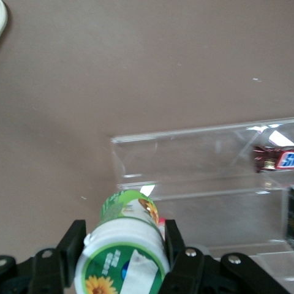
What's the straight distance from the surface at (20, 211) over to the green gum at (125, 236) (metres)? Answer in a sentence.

The green gum at (125, 236) lies at a distance from the surface at (20, 211) of about 0.373 metres.

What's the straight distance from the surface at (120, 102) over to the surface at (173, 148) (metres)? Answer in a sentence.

The surface at (173, 148) lies at a distance from the surface at (120, 102) of about 0.116 metres.

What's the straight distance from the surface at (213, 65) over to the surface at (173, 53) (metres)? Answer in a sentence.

The surface at (173, 53) lies at a distance from the surface at (213, 65) of about 0.066 metres.

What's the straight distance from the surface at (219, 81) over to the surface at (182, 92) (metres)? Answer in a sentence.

The surface at (182, 92) lies at a distance from the surface at (219, 81) of about 0.060 metres.

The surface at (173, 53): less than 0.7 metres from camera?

Yes

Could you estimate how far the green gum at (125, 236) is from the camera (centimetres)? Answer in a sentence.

From where the picture was taken, the green gum at (125, 236) is about 12.7 centimetres away.

